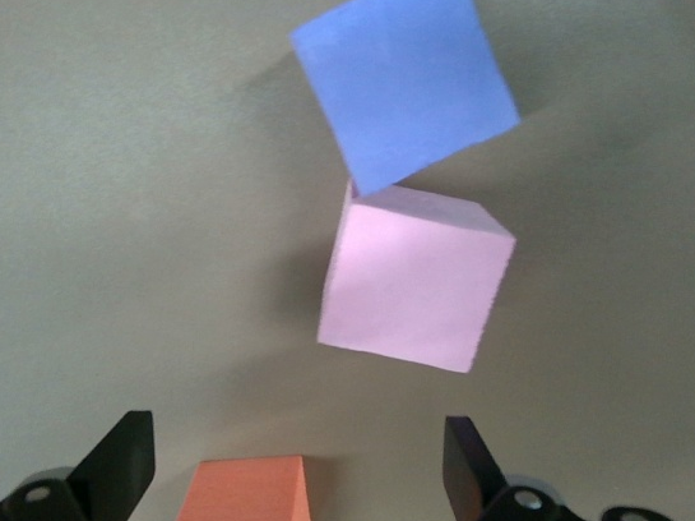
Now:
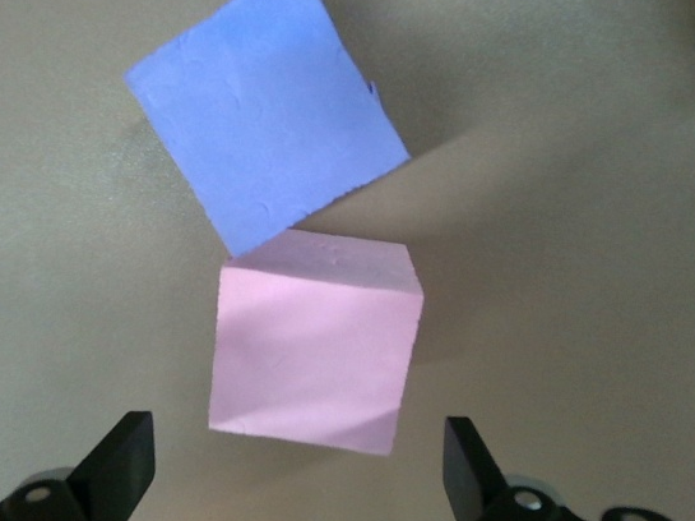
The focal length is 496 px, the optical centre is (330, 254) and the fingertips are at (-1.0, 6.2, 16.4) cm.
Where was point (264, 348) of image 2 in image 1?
[376, 276]
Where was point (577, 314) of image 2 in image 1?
[617, 274]
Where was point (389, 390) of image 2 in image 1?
[474, 317]
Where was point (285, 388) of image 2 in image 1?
[388, 311]
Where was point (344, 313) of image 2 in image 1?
[448, 250]
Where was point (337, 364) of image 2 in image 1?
[435, 293]
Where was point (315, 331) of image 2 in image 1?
[421, 263]
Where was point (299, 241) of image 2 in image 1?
[394, 192]
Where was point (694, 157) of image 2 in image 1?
out of view
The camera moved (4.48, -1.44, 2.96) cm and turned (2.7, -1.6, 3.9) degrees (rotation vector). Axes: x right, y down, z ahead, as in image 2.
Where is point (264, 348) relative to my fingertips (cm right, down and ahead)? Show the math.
Match in image 1: (376, 276)
Lens distortion: small
Corrected for the turn = (376, 276) rotated by (-2.7, 1.6, -3.9) degrees = (392, 296)
Parallax in x = 392 - 264 = 128 px
Pixels from centre = 392 - 330 = 62 px
Depth = (focal length * move right - pixels from centre * move ahead) / parallax = (496 * 4.48 - 62 * 2.96) / 128 = (2222.08 - 183.52) / 128 = 2038.56 / 128 = 15.9 cm
Right of the camera = (x - centre x) * depth / focal length = (264 - 330) * 15.9 / 496 = -2.1 cm
Down from the camera = (y - centre y) * depth / focal length = (348 - 254) * 15.9 / 496 = 3.0 cm
From the fingertips = (right, down, depth) - fingertips = (-2.1, 3.0, 15.9) - (-1.0, 6.2, 16.4) = (-1.1, -3.2, -0.5) cm
Between the fingers? no
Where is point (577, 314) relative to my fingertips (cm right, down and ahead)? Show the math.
Match in image 1: (617, 274)
Lens distortion: small
Corrected for the turn = (617, 274) rotated by (-2.7, 1.6, -3.9) degrees = (638, 278)
Parallax in x = 638 - 577 = 61 px
Pixels from centre = 638 - 330 = 308 px
Depth = (focal length * move right - pixels from centre * move ahead) / parallax = (496 * 4.48 - 308 * 2.96) / 61 = (2222.08 - 911.68) / 61 = 1310.4 / 61 = 21.5 cm
Right of the camera = (x - centre x) * depth / focal length = (577 - 330) * 21.5 / 496 = 10.7 cm
Down from the camera = (y - centre y) * depth / focal length = (314 - 254) * 21.5 / 496 = 2.6 cm
From the fingertips = (right, down, depth) - fingertips = (10.7, 2.6, 21.5) - (-1.0, 6.2, 16.4) = (11.7, -3.6, 5.1) cm
Between the fingers? no
